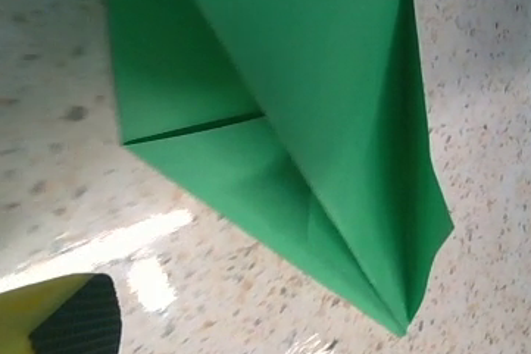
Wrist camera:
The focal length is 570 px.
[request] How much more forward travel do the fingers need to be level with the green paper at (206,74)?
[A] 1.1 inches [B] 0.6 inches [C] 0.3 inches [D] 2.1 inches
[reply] [D] 2.1 inches
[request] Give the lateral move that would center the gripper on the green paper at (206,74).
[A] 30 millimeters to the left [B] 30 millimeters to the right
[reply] [A] 30 millimeters to the left
